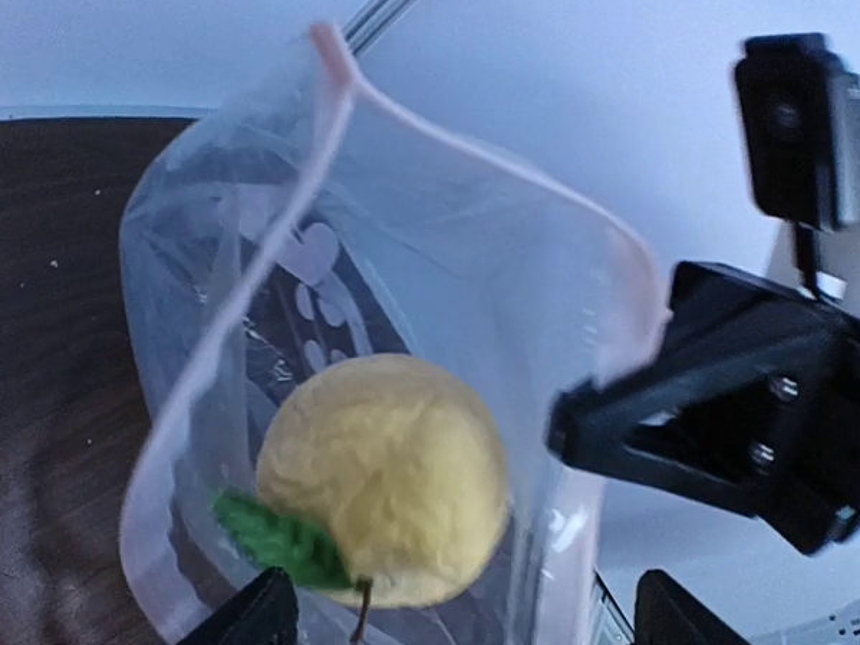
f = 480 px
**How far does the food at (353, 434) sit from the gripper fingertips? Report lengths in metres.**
My estimate: 0.044 metres.

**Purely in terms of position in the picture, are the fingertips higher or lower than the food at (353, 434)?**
In the picture, the fingertips appear lower than the food at (353, 434).

